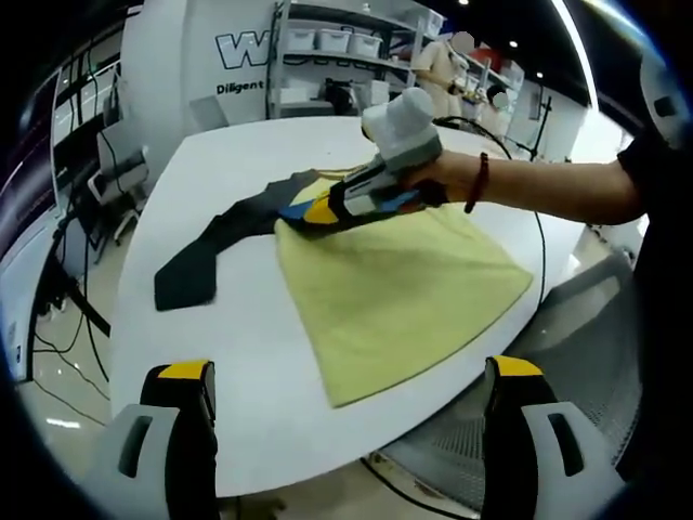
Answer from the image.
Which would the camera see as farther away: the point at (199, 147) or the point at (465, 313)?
point at (199, 147)

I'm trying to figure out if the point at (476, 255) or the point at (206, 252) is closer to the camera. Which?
point at (206, 252)

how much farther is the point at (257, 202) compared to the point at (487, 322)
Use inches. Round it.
3

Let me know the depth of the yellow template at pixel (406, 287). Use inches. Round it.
11

